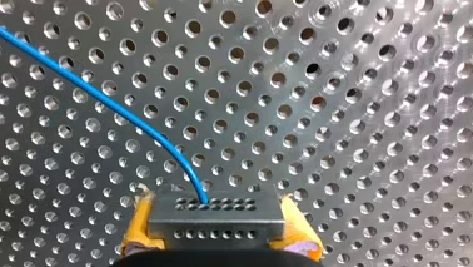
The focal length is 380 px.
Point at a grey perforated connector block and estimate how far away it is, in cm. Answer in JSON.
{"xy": [238, 222], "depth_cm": 10.5}
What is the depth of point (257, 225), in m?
0.10
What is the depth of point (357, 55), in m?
0.21
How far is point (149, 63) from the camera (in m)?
0.23
